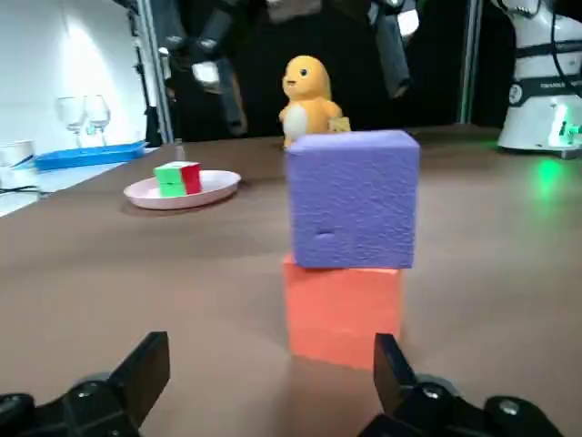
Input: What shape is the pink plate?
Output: Round
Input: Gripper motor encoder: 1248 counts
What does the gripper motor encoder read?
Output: The gripper motor encoder reads 1248 counts.
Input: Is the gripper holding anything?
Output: No, it's empty.
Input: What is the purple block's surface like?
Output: It has a rough, slightly pitted texture.
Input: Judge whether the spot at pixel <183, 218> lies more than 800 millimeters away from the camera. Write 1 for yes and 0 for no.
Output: 0
